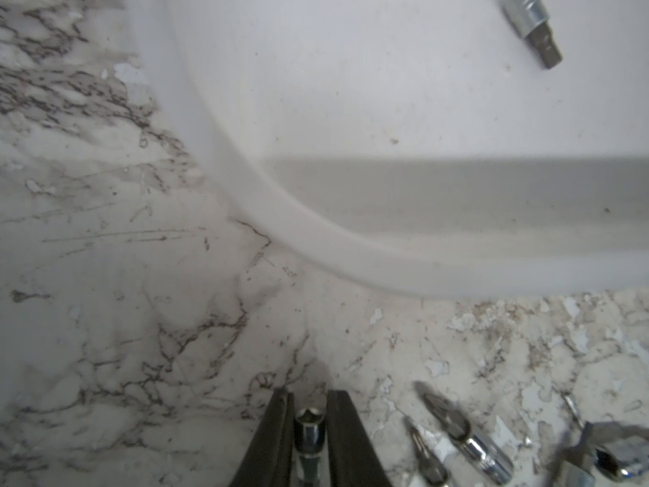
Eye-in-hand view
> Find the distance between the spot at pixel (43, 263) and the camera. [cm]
8.4 centimeters
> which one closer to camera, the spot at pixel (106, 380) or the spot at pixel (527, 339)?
the spot at pixel (106, 380)
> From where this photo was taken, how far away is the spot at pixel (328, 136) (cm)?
10.1 centimeters
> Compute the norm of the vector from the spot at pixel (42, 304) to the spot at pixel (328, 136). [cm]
11.0 centimeters
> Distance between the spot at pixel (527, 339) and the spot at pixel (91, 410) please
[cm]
15.9 centimeters
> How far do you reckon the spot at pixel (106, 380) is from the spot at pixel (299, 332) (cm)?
6.5 centimeters
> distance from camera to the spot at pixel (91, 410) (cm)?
8.3 centimeters
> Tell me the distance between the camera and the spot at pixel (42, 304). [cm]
8.3 centimeters
